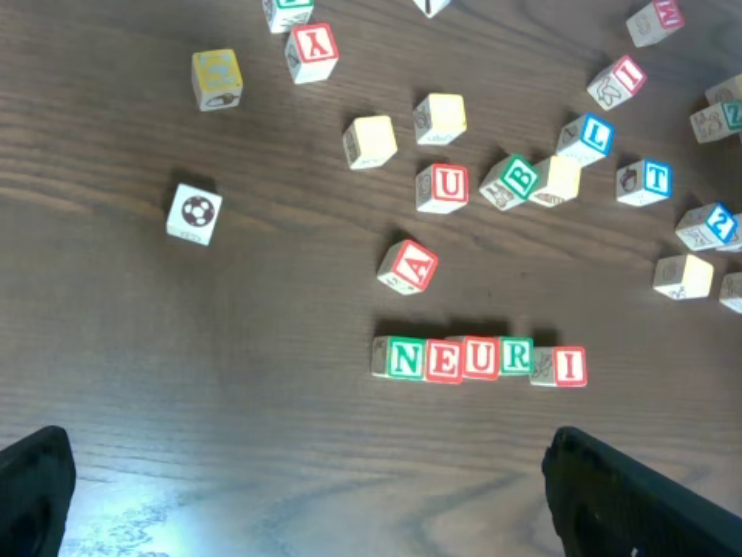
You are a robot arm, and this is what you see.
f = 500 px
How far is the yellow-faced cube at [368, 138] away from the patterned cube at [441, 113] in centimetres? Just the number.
6.8
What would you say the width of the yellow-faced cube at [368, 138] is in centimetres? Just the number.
3.8
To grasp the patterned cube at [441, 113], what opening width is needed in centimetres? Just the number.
4.1
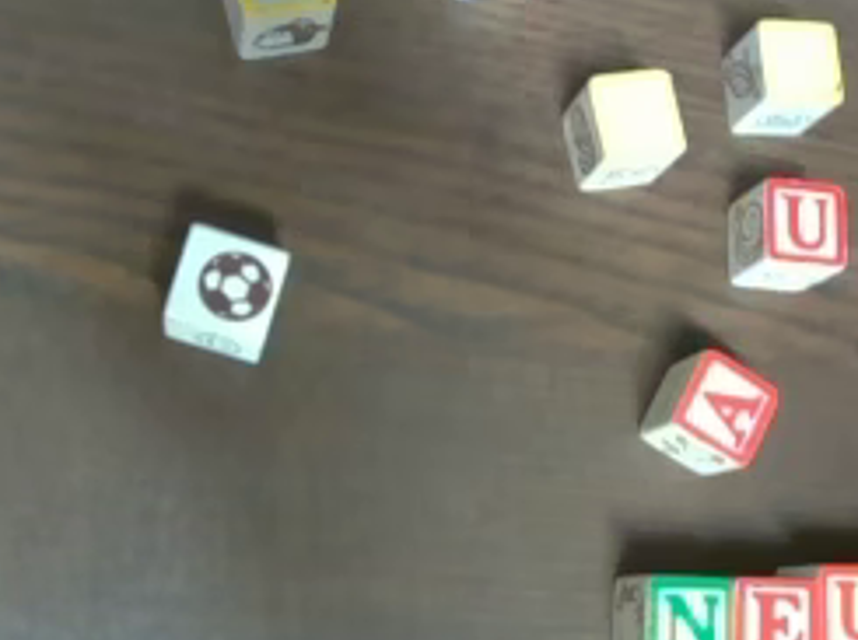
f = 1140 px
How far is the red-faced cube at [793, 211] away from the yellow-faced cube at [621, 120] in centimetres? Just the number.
6.7
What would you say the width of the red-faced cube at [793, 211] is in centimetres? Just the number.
3.9
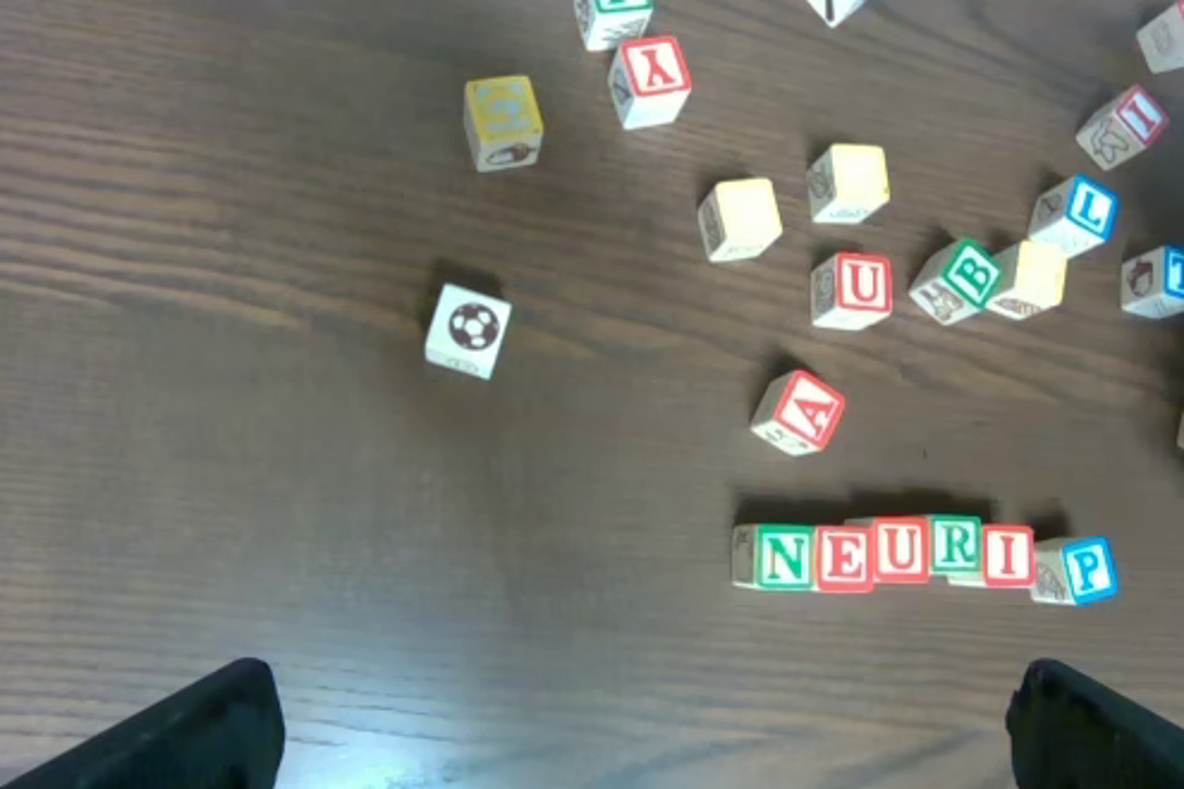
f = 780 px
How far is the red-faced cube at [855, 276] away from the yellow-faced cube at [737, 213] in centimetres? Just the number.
6.7
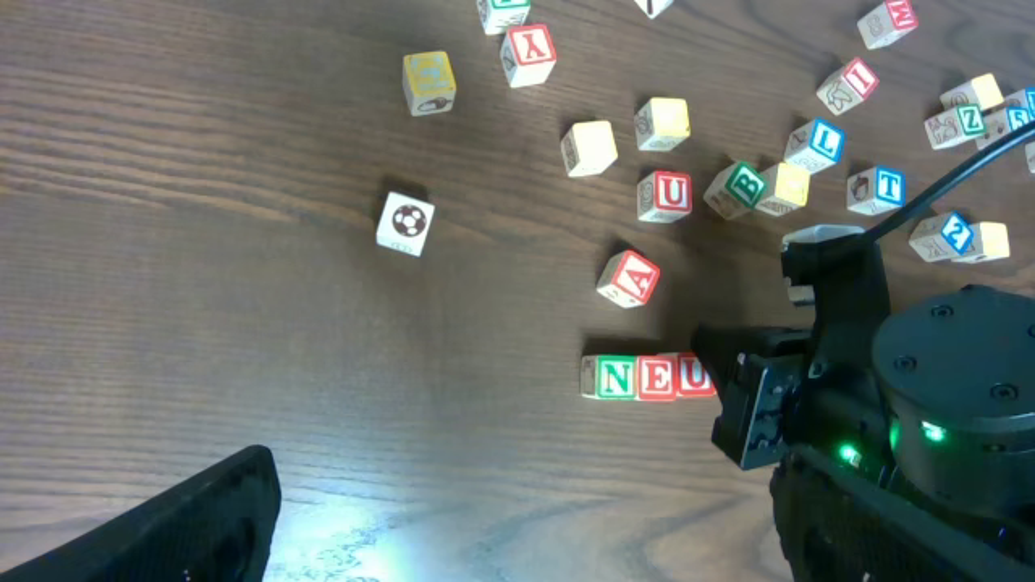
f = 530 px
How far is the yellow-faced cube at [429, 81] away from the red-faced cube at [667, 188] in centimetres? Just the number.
18.6
